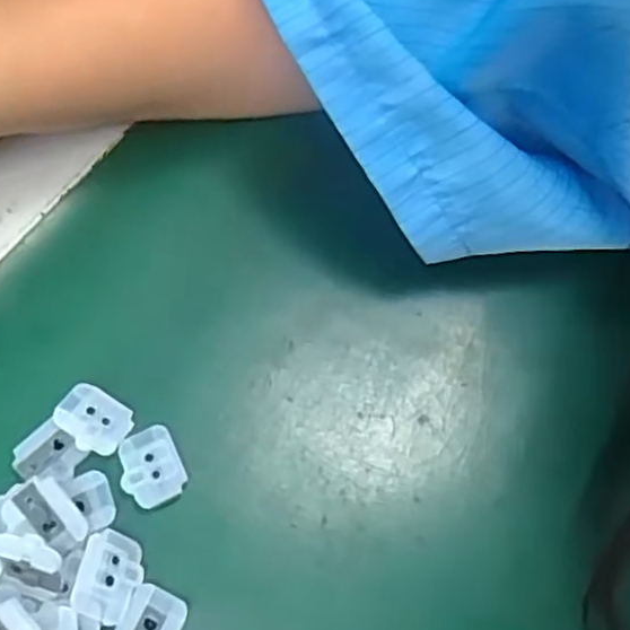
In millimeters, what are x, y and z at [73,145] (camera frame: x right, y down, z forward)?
(-88, -62, 264)

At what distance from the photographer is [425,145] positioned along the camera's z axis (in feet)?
0.717

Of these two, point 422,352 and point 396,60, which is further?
point 422,352

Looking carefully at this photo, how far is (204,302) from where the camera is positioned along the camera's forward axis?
24.8cm

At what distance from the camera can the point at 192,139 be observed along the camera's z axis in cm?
26.8

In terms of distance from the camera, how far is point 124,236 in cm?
25.6

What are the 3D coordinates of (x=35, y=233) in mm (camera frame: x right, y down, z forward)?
(-96, -28, 249)

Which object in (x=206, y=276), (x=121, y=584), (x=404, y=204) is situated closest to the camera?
(x=121, y=584)

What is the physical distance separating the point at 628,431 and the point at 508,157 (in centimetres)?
9.1

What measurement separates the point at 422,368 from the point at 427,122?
0.255 ft

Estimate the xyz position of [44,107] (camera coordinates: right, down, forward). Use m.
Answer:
(-0.085, -0.065, 0.226)

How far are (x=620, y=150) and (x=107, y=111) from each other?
6.47 inches

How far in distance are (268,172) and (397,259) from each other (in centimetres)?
5.7

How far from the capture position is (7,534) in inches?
7.73

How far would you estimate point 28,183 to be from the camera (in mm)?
256

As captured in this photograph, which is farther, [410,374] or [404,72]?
[410,374]

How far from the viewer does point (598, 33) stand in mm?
201

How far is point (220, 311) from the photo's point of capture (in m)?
0.246

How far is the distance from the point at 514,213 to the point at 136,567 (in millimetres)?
149

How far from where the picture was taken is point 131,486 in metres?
0.216

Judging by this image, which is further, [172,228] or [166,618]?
[172,228]

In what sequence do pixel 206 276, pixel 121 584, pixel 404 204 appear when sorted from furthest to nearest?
pixel 206 276, pixel 404 204, pixel 121 584

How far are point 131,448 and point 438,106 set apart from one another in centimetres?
13.4
